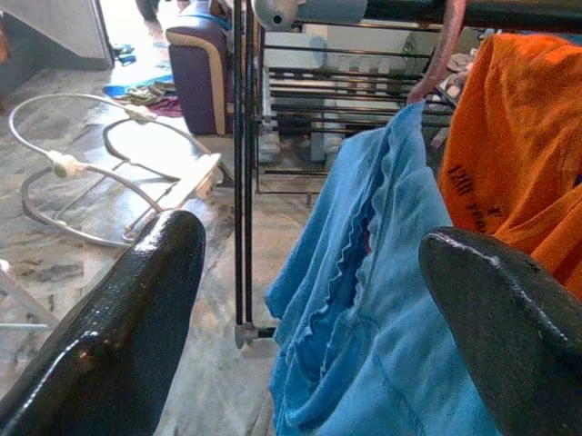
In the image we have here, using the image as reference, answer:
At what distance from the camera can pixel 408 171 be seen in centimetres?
22.7

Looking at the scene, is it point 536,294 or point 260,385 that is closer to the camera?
point 536,294

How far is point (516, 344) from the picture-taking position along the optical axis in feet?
0.22

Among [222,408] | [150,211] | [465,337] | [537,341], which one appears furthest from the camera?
[150,211]

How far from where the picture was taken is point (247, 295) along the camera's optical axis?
0.86 m

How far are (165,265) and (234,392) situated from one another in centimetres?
85.8

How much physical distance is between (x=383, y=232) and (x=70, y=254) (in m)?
1.13

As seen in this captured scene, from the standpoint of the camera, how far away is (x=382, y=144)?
0.26m

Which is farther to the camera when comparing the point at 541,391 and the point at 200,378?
the point at 200,378

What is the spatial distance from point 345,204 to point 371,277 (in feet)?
0.26

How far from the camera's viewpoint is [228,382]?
0.84 meters

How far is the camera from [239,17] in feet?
2.16

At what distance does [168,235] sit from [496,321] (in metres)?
0.07

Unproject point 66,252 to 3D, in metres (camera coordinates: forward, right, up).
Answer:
(1.099, -0.682, -0.109)

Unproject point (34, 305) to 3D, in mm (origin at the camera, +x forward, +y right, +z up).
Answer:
(652, -463, -159)

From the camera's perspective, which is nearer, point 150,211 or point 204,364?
point 204,364

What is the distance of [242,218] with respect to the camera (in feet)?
2.68

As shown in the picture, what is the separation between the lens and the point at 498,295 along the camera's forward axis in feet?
0.23

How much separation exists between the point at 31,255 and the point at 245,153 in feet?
2.59

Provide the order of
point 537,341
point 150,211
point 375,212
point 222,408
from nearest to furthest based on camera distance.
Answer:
point 537,341 < point 375,212 < point 222,408 < point 150,211

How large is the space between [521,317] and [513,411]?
1.9cm

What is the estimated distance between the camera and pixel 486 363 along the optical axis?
0.08 meters

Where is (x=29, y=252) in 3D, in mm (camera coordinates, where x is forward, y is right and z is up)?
(1091, -788, -105)
